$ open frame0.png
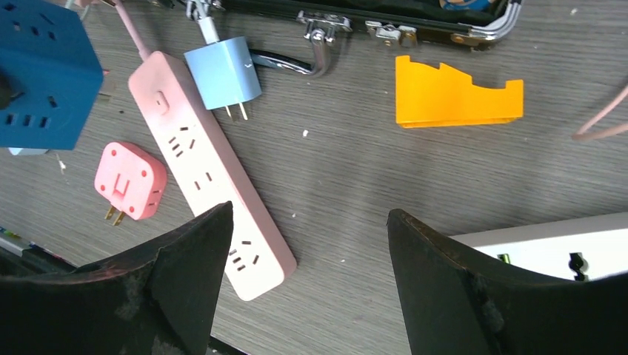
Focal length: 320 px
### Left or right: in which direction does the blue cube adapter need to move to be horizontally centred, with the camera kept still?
Right.

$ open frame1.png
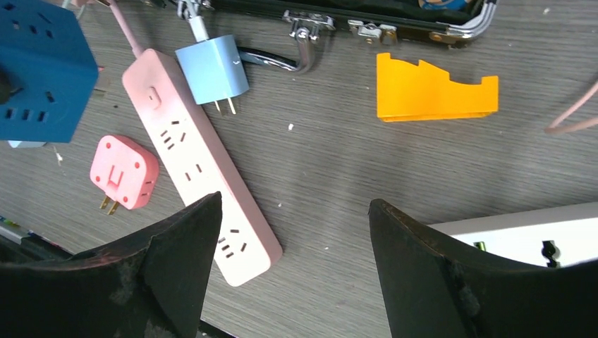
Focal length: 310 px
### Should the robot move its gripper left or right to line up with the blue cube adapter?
Left.

